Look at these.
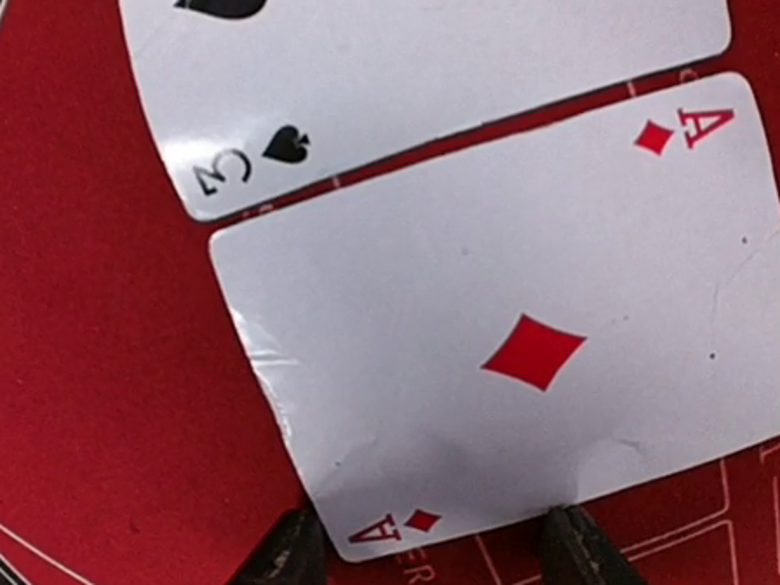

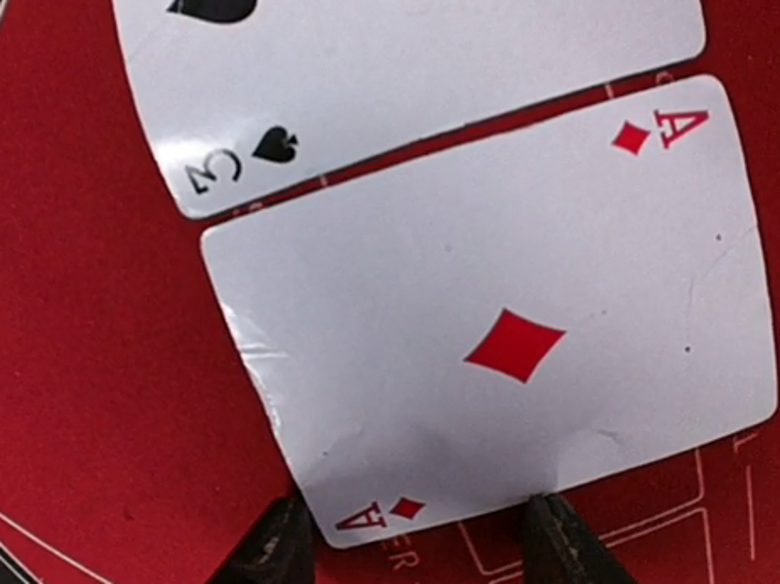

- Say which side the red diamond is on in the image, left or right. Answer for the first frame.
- Right
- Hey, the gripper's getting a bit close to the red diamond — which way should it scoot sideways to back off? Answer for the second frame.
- Left
